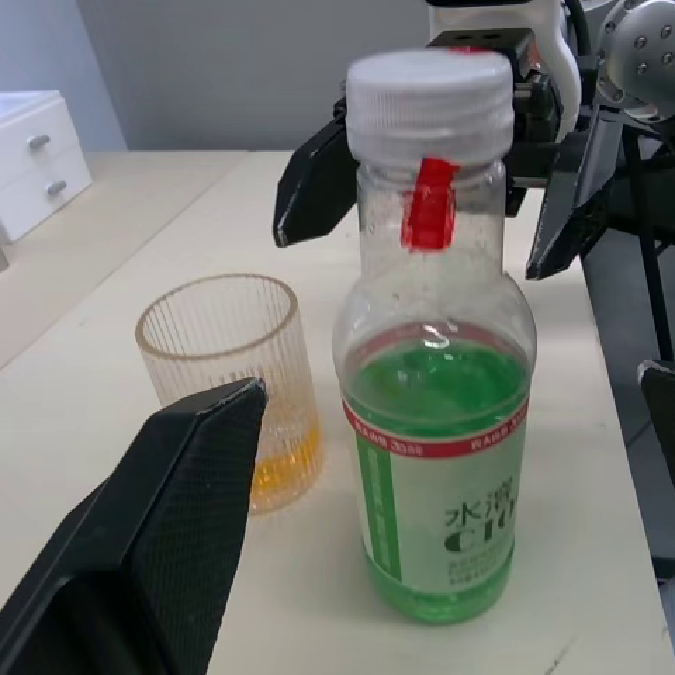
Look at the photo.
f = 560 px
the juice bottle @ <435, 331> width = 6 centimetres
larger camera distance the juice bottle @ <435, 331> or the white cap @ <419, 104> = The juice bottle
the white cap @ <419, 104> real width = 4 centimetres
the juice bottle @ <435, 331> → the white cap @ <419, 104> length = 6 centimetres
